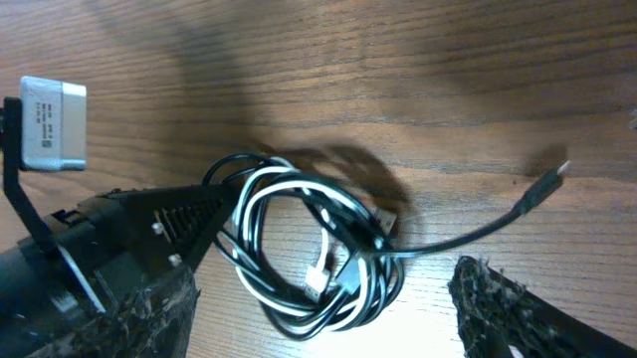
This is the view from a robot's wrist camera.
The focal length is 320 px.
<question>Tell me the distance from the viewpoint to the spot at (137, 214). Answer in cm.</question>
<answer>Maybe 16.3 centimetres.</answer>
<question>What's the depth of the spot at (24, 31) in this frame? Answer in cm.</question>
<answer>33.7 centimetres or so.</answer>
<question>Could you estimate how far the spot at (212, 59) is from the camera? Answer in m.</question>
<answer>0.243 metres from the camera.</answer>
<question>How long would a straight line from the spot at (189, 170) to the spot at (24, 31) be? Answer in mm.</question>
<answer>266 millimetres or so.</answer>
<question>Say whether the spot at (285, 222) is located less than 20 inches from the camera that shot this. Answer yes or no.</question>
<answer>yes</answer>
